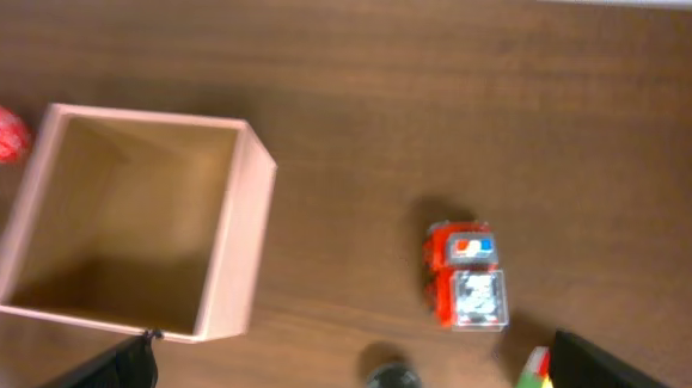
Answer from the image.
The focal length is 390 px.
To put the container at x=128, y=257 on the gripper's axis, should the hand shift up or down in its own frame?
down
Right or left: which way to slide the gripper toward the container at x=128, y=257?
left
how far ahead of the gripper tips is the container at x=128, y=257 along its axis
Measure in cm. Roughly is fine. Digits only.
29
